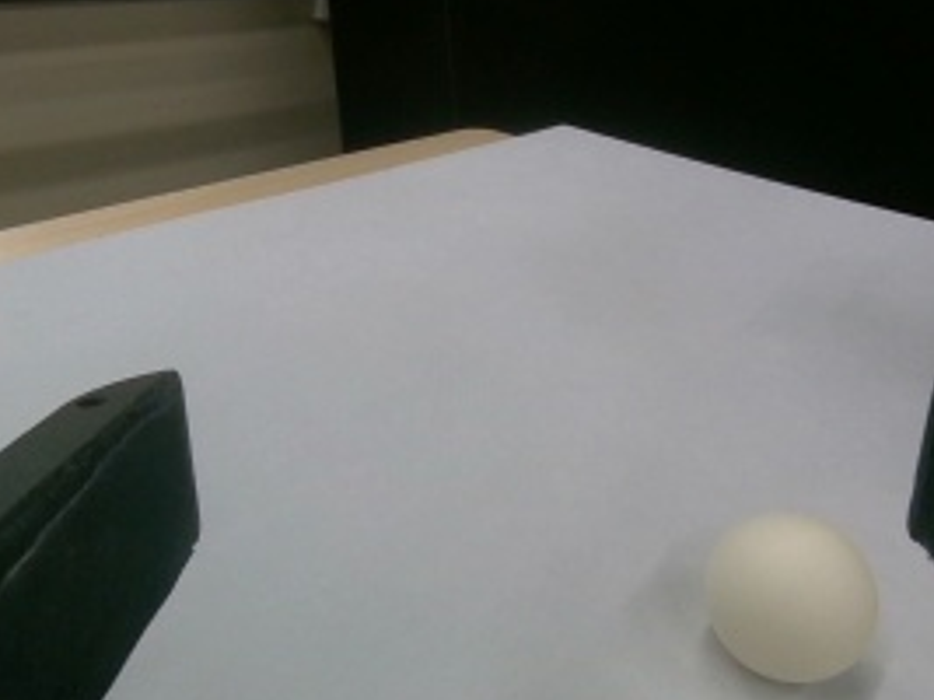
Jaw opening for the egg at (792, 600)? Roughly is fine.
=> Approximately 4 centimetres.
